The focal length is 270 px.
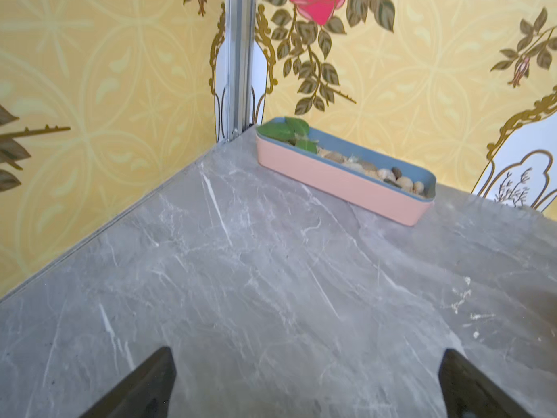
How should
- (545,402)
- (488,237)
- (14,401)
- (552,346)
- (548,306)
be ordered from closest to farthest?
(14,401) → (545,402) → (552,346) → (548,306) → (488,237)

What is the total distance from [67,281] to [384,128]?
19.07 inches

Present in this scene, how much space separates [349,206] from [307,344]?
0.665ft

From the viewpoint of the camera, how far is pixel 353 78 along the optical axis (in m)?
0.465

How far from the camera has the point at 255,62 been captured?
51.5 cm

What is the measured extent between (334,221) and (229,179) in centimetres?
15.5

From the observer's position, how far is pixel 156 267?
258mm

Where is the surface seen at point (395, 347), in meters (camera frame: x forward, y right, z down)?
(0.219, 0.099, 0.110)

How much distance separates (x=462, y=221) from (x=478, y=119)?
0.173 meters

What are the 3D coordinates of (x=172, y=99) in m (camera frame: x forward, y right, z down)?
(0.400, -0.147, -0.145)

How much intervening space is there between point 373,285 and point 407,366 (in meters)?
0.076

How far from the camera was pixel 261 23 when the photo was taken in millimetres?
478

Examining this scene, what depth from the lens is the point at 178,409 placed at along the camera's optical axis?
177 mm

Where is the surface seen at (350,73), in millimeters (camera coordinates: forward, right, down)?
(463, 128, -220)

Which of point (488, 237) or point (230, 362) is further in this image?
point (488, 237)

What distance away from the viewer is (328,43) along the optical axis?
1.487 ft

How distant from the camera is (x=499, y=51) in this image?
37.4cm

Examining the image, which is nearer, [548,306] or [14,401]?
[14,401]

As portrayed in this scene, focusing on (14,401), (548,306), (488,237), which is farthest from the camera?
(488,237)

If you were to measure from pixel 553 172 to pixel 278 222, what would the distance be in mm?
479

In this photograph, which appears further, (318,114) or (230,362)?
(318,114)

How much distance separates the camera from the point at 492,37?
1.211 feet

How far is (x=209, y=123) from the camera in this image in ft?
1.648
